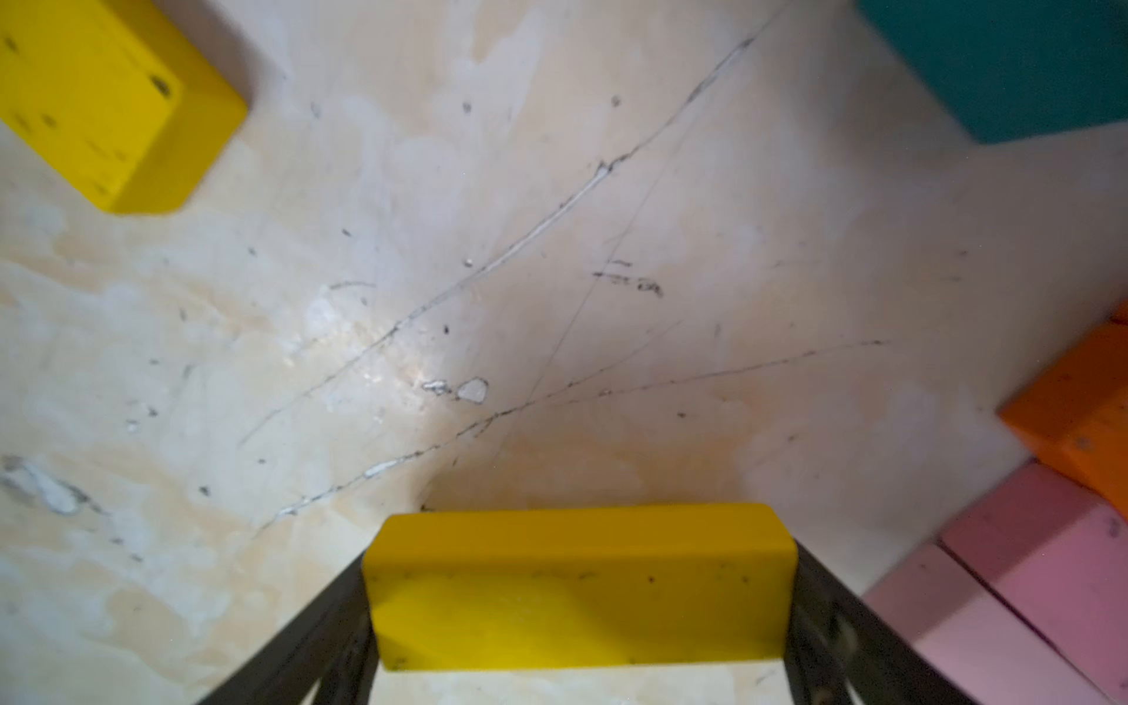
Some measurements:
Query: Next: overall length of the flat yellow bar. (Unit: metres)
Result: 0.089 meters, roughly.
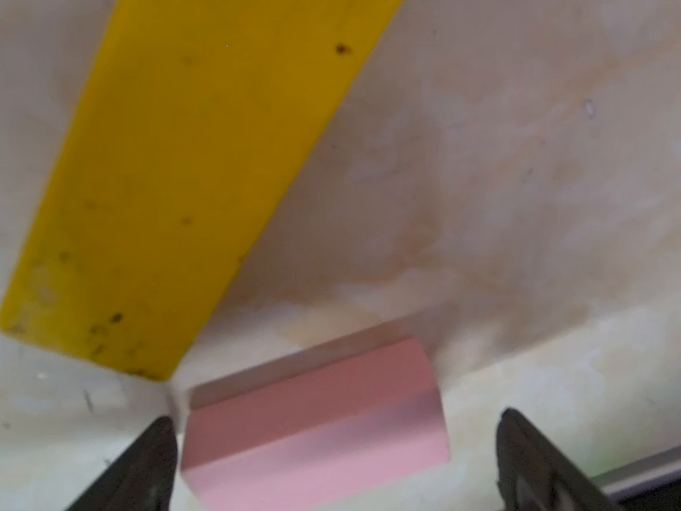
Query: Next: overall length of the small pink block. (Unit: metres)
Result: 0.061 meters, roughly.
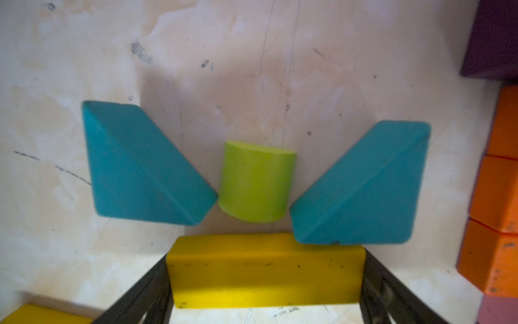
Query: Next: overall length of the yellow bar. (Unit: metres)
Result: 0.089 meters, roughly.
